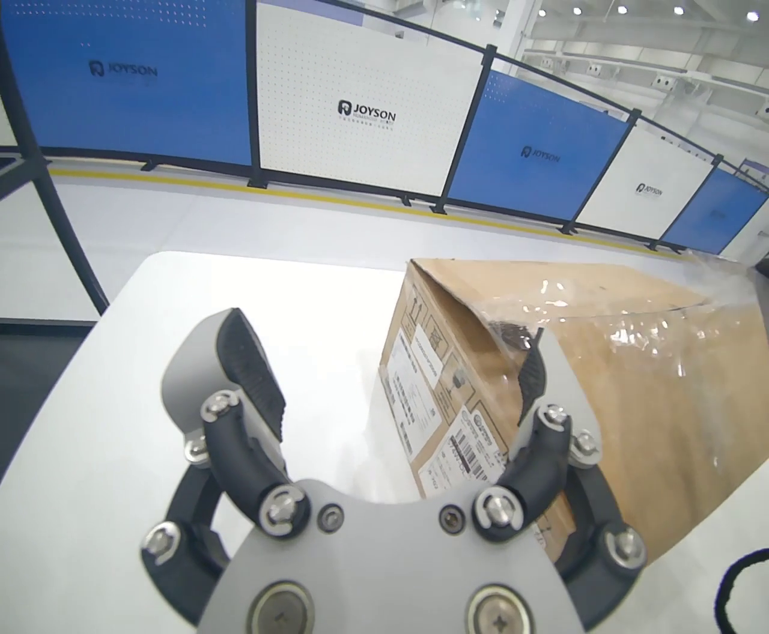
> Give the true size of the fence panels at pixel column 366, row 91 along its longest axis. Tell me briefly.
I'd guess 1.46 metres.
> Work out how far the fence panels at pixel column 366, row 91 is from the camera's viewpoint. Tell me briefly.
I'd say 1.87 metres.
